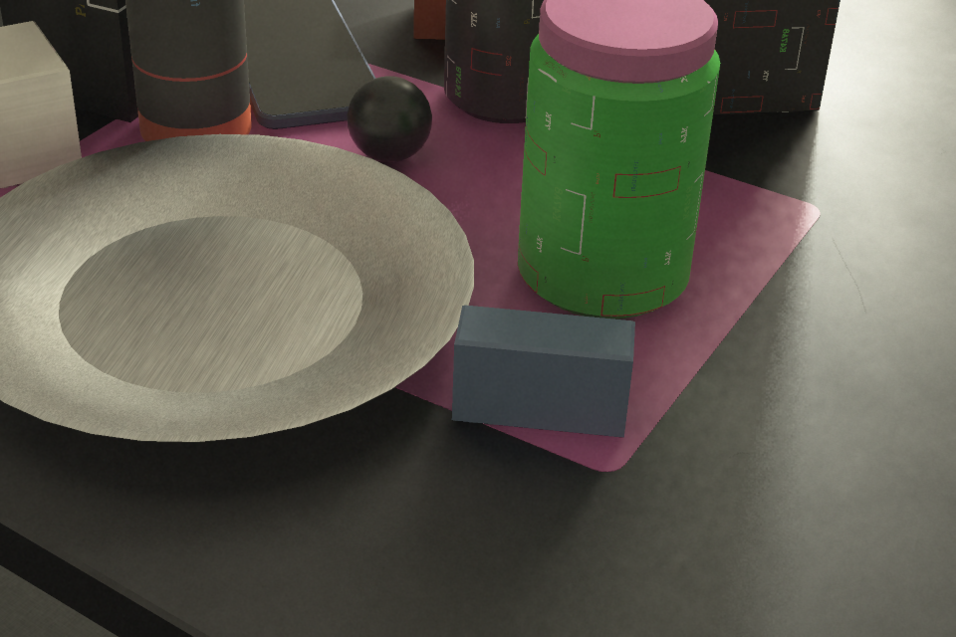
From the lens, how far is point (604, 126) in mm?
610

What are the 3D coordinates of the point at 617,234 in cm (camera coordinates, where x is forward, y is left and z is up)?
(63.9, -5.9, 3.5)

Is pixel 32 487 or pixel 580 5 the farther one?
pixel 580 5

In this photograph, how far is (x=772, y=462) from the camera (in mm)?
601

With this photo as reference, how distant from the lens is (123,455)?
59.1cm

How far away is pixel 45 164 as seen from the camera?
2.442 ft

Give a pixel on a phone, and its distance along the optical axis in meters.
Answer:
[301, 63], 0.839 meters

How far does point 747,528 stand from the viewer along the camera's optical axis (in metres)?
0.571

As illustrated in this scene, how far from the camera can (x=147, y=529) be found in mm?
560

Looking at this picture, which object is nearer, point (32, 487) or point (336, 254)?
point (32, 487)

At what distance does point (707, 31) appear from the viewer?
60.8 cm

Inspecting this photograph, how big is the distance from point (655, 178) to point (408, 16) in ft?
1.086

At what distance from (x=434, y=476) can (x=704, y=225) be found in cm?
22.2

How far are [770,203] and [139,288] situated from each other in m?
0.308

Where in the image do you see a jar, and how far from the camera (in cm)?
(615, 151), 61.5 cm

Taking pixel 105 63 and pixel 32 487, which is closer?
pixel 32 487

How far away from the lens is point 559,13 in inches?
24.28

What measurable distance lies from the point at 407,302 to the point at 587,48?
137 millimetres

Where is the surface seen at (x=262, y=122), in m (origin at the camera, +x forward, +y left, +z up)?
(0.795, 0.112, 0.102)
